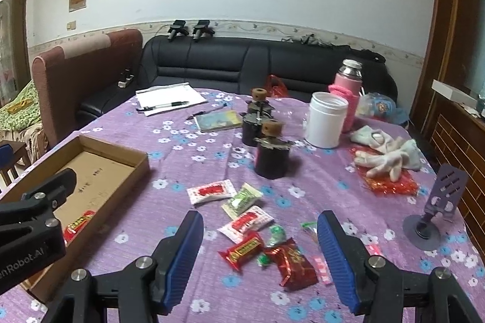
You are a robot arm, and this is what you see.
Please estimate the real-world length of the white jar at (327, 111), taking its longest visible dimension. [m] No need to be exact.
0.12 metres end to end.
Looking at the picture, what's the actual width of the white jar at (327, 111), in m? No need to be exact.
Roughly 0.08 metres.
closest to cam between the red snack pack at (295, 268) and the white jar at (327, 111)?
The red snack pack, it seems.
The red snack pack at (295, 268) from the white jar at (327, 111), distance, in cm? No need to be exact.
They're about 33 centimetres apart.
